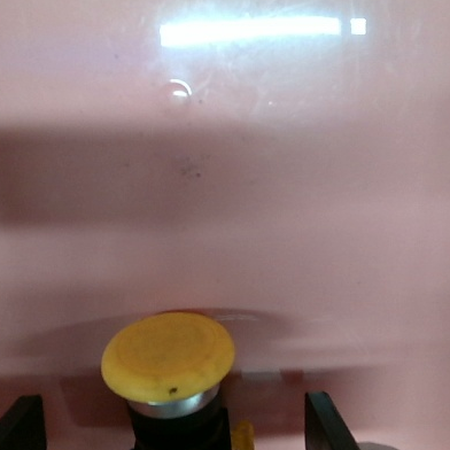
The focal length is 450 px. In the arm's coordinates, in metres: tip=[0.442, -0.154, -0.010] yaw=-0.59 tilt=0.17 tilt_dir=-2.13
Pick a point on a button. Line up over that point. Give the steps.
Button: at (170, 362)
Spot straight below the gripper: (176, 410)
Offset right in the image ≈ 0.001 m
Offset up in the image ≈ 0.037 m
Image right, in the arm's axes = (cos(yaw), sin(yaw)) = (cos(-0.59), sin(-0.59)) = (0.831, -0.556)
Image up, in the arm's axes = (-sin(yaw), cos(yaw)) = (0.556, 0.831)
Move = offset right × image right + offset up × image up = 0.001 × (0.831, -0.556) + 0.037 × (0.556, 0.831) = (0.021, 0.030) m
Target = tip + move = (0.442, -0.154) + (0.021, 0.030) = (0.463, -0.124) m
Distance to move = √(0.021² + 0.030²) = 0.037 m
Lined up before the move (within 0.02 m)? 0.037 ≥ 0.02, so no
